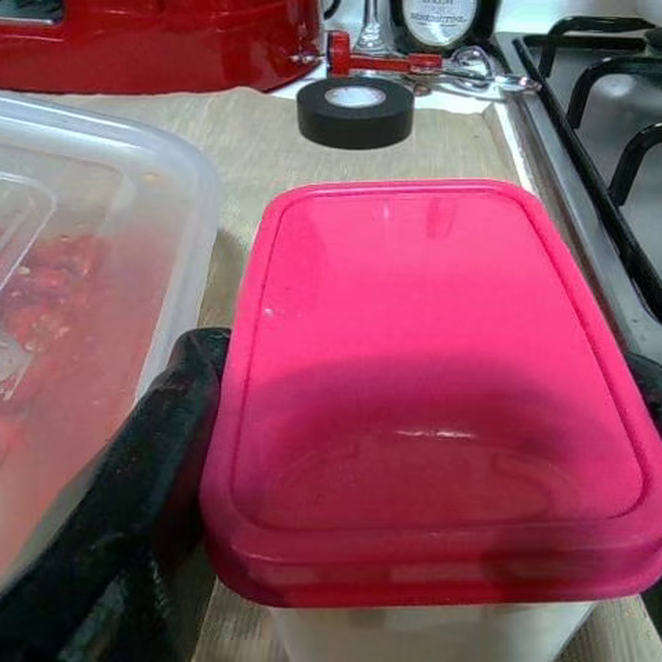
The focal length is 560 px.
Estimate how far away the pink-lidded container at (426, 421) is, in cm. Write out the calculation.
Actual span ≈ 5.5 cm
Edge pixels: (217, 421), (650, 421)
Span in the image = 650 − 217 = 433 px
Distance from the camera = focal length × actual span / span in the image = 560 × 5.5 / 433 = 7.1 cm
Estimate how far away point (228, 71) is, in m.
0.351
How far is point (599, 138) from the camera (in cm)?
30.0
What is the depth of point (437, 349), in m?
0.083
